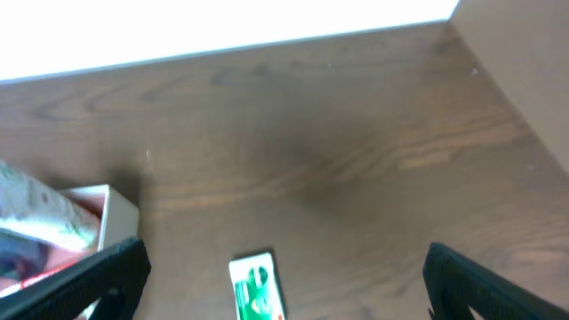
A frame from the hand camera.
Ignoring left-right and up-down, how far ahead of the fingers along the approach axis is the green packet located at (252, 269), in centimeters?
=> 20.7 cm in the pointing direction.
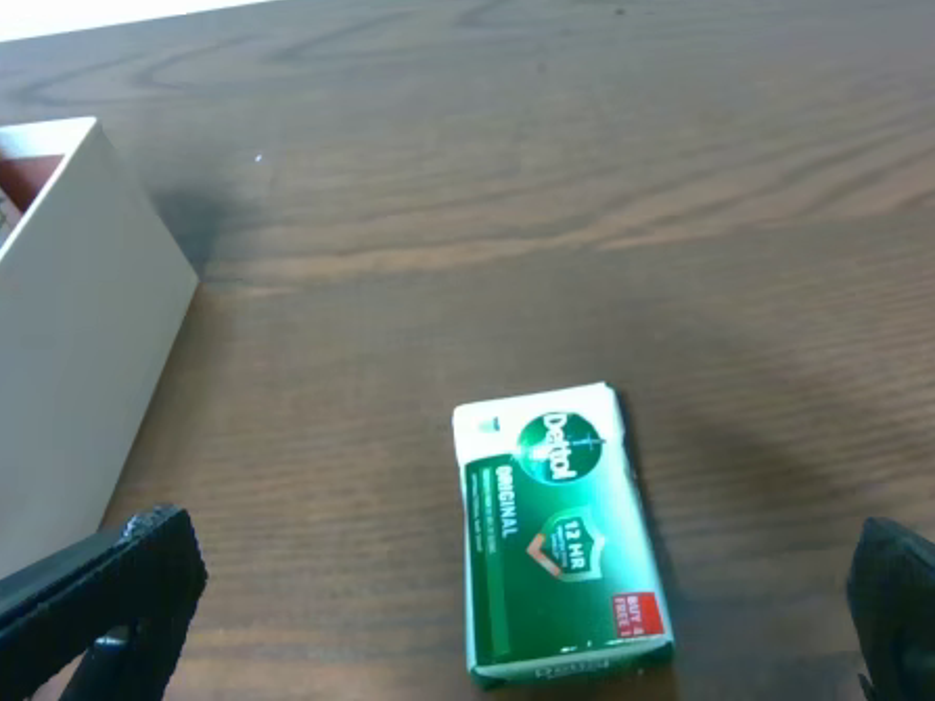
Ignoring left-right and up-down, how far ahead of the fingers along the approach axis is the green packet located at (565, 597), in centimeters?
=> 6.7 cm in the pointing direction.
